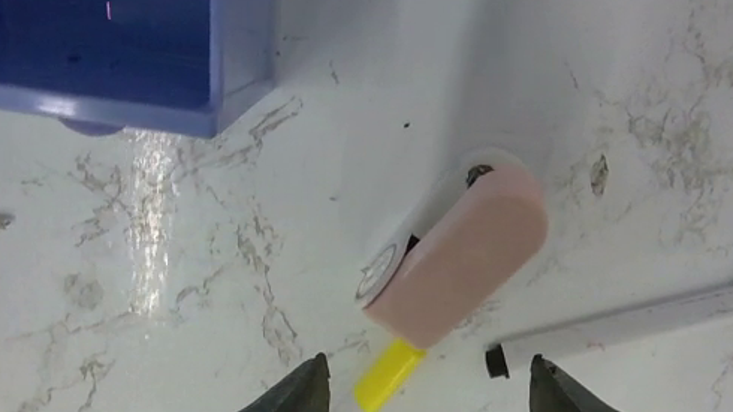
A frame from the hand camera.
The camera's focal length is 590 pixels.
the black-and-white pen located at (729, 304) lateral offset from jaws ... right: 10.3 cm
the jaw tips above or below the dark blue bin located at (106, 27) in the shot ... below
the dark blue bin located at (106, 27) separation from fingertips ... 12.8 cm
